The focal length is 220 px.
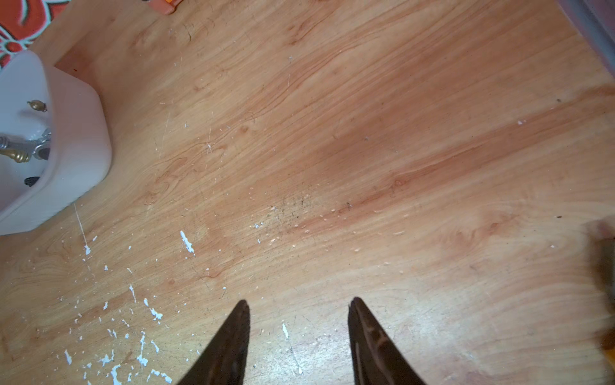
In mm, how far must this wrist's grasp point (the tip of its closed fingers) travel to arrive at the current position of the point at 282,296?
124

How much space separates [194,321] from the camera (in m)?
0.238

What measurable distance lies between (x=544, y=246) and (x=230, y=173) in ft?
0.874

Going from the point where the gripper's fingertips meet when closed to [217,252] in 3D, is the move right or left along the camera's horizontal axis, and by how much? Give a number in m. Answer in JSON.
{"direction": "left", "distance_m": 0.090}

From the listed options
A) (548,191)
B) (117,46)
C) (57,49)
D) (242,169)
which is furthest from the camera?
(57,49)

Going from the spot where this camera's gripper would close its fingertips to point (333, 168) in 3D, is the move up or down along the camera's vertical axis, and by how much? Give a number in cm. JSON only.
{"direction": "up", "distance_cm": 6.7}

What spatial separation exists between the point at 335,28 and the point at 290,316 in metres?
0.261

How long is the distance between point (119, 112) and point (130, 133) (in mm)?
37

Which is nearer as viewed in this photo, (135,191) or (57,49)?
(135,191)

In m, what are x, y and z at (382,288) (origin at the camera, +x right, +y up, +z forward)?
(0.069, -0.079, 0.182)

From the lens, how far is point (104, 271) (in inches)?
11.25

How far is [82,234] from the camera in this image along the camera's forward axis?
304 mm

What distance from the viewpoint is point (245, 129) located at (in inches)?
9.15

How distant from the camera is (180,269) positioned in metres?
0.248

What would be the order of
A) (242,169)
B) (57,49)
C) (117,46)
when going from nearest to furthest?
(242,169) < (117,46) < (57,49)

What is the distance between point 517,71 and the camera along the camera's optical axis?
0.162 metres

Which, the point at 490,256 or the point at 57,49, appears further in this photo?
the point at 57,49

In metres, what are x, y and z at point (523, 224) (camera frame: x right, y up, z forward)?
(0.161, -0.025, 0.156)

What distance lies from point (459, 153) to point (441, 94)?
0.048m

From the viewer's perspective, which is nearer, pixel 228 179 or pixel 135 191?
pixel 228 179

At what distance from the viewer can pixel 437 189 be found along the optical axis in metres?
0.174

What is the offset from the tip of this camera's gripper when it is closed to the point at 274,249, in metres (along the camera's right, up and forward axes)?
(-0.027, -0.006, 0.119)

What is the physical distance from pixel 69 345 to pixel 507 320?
19.89 inches

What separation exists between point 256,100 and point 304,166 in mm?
87

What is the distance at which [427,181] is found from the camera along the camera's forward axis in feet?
0.578

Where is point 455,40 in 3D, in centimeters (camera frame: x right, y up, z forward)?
(12.7, 11.2, 17.6)

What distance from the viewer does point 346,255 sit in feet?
0.631
